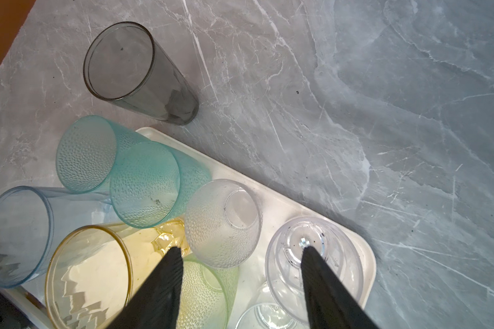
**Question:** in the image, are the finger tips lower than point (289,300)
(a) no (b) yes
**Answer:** a

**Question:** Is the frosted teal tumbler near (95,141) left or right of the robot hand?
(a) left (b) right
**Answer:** a

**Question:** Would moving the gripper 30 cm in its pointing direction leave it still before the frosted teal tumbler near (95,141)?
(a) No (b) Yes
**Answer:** a

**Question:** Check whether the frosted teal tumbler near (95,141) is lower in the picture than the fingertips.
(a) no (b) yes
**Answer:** a

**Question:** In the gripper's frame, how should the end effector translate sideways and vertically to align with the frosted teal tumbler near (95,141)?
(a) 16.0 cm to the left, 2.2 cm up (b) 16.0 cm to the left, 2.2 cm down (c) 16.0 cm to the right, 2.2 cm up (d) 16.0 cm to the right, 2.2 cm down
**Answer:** b

